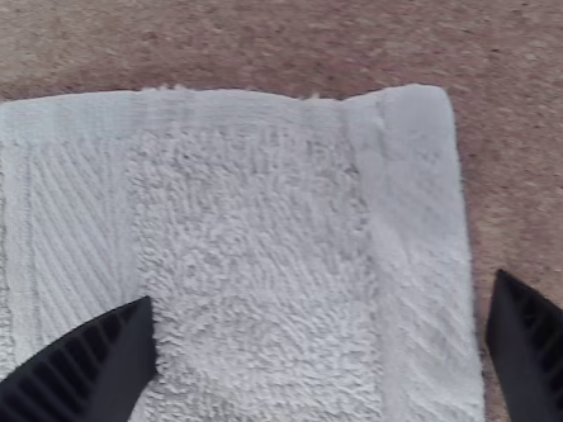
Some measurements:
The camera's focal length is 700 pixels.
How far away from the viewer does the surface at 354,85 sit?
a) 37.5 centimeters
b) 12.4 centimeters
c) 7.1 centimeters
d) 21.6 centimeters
b) 12.4 centimeters
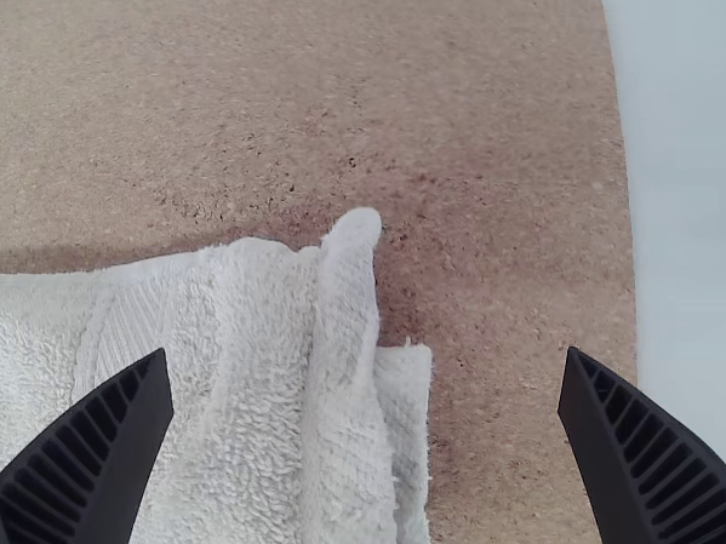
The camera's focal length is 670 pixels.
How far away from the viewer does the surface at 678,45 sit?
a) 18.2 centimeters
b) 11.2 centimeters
a) 18.2 centimeters
